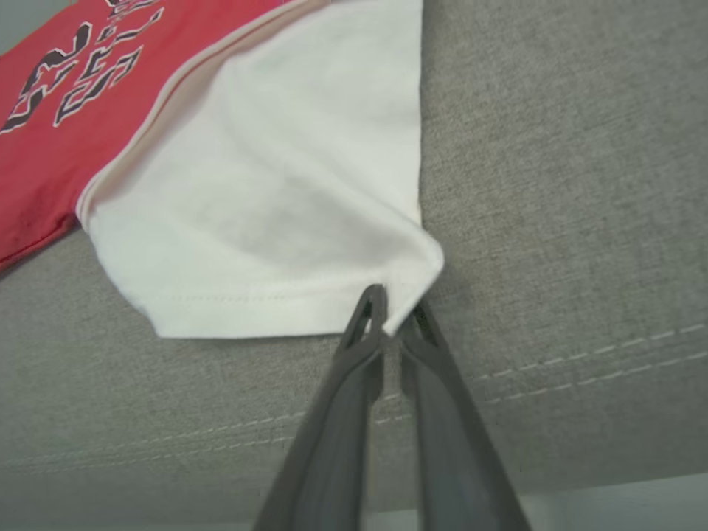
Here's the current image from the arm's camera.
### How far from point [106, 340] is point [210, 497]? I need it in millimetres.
about 77 millimeters

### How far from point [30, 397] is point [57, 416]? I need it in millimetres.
about 24 millimeters

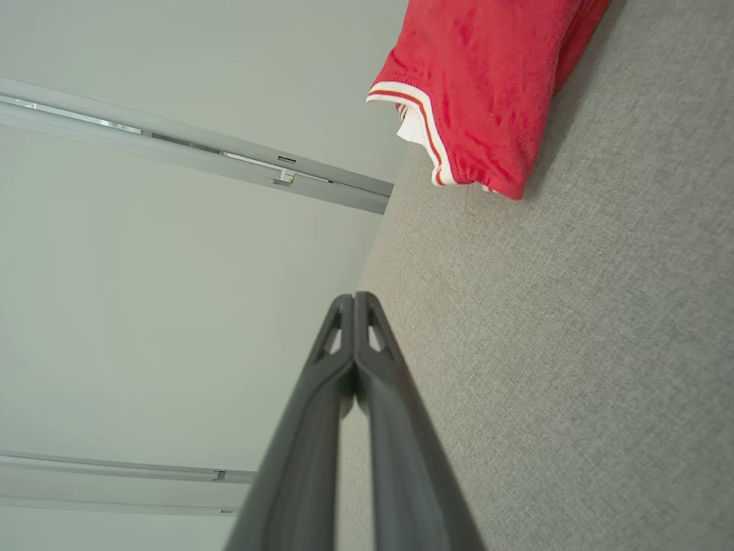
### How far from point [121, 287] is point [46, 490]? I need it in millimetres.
about 801 millimeters

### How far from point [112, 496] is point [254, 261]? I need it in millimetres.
about 944 millimeters

